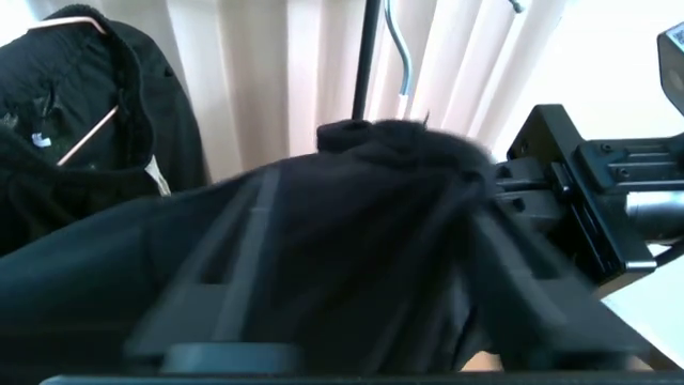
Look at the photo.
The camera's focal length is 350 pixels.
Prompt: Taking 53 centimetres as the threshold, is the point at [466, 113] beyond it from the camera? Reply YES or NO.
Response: YES

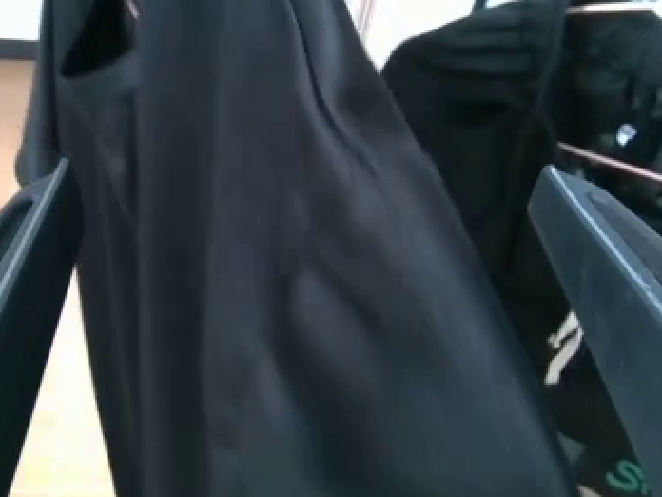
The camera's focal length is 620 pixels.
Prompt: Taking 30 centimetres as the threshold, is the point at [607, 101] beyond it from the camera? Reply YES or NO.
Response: YES

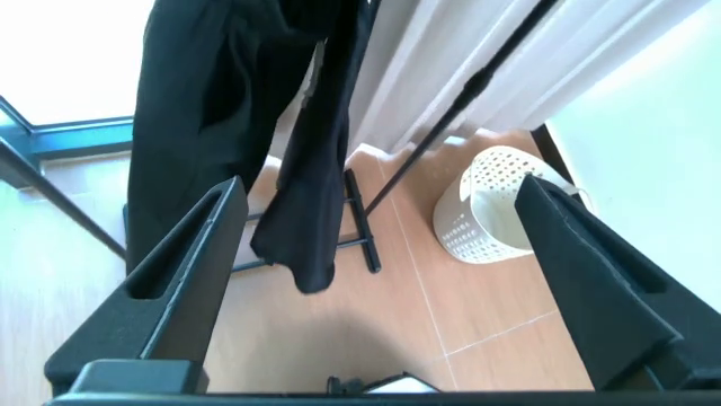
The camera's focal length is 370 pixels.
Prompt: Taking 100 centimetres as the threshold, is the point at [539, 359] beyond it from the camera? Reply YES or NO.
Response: YES

